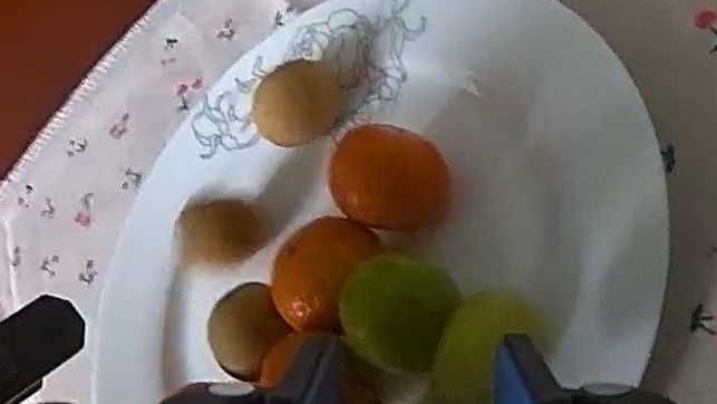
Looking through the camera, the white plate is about 22.8cm away.
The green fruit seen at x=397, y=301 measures 2.7cm across.
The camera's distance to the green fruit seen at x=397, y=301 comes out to 19.6cm.
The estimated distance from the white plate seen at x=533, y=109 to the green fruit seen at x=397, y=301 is 6.8cm.
